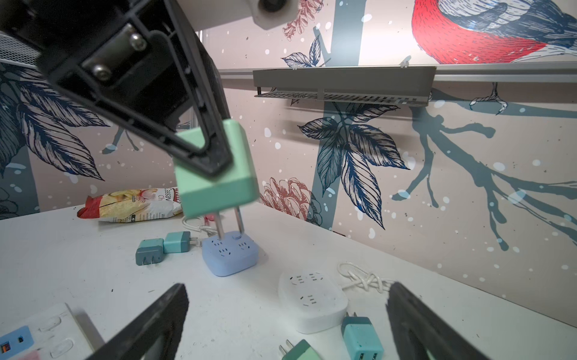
[request] Estimate the offset from the camera to the teal-green cube plug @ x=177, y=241 in cm, expressed along x right, y down, z forward.
[reply] [-22.5, 12.6, 41.5]
